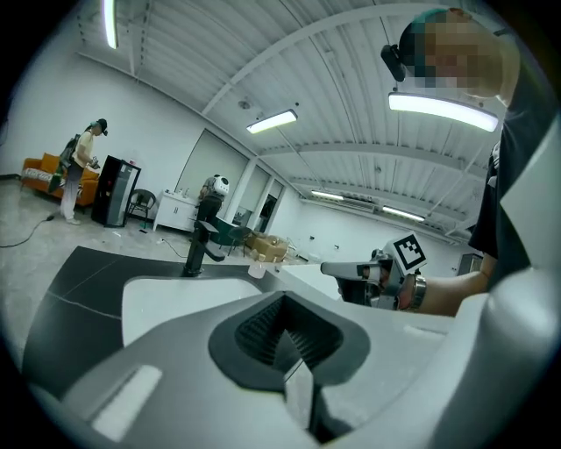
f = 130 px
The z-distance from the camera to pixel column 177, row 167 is 238 cm.
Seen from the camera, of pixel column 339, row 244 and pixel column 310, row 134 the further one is pixel column 339, row 244.
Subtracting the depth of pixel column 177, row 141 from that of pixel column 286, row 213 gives 265 cm.
